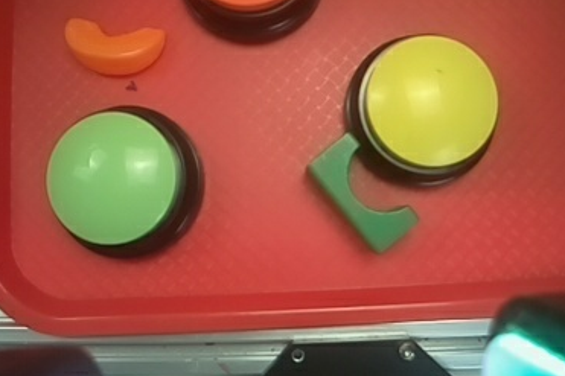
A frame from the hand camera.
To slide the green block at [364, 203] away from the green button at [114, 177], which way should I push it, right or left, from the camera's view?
right
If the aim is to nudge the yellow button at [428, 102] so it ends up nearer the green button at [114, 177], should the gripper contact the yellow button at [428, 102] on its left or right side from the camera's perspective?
right
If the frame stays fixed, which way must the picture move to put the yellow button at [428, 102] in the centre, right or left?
left
